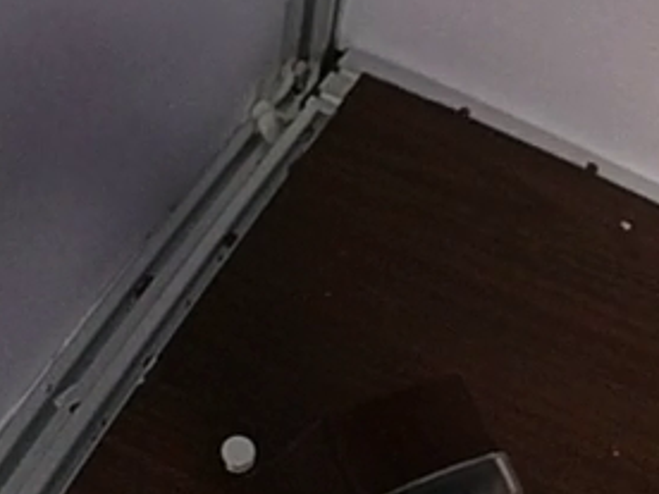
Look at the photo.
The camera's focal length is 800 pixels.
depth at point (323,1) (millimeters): 534
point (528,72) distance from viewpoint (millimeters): 519
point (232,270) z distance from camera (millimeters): 438
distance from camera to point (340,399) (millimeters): 399
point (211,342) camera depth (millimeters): 411
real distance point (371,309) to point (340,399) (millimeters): 57
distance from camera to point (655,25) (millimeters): 450
